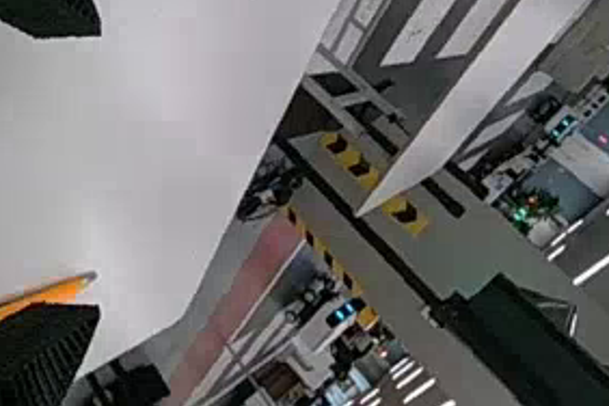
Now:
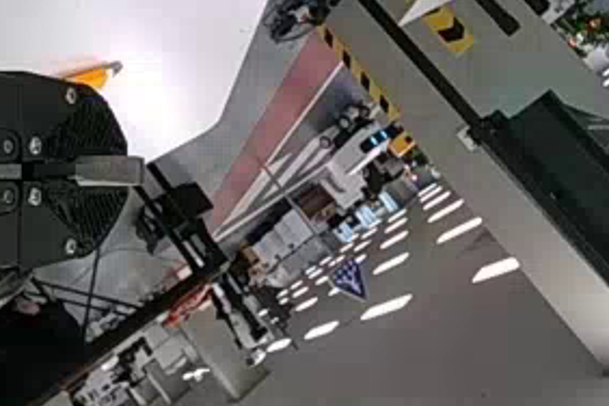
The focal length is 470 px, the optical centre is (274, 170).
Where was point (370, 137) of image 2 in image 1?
[336, 310]
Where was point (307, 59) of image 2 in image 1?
[272, 235]
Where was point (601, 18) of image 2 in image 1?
[538, 195]
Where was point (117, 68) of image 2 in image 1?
[92, 276]
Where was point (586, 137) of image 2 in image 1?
[542, 317]
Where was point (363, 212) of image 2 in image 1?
[334, 393]
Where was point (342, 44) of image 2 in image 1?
[305, 223]
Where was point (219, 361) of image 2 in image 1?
out of view
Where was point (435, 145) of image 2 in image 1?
[399, 323]
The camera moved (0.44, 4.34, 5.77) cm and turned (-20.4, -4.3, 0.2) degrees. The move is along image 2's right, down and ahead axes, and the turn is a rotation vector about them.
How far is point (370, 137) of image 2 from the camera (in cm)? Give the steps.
Same point in image 1: (336, 310)
Lens distortion: small
Without the rotation = (336, 310) rotated by (20.4, 4.3, -0.2) degrees = (370, 139)
Shift in y = 139 − 137 = 2 px, too small to triangulate
Estimated depth ≈ 668.1 cm
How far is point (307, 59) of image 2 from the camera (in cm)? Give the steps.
Same point in image 1: (272, 235)
Lens distortion: small
Without the rotation = (272, 235) rotated by (20.4, 4.3, -0.2) degrees = (308, 65)
Shift in y = 65 − 59 = 6 px, too small to triangulate
Estimated depth ≈ 392.7 cm
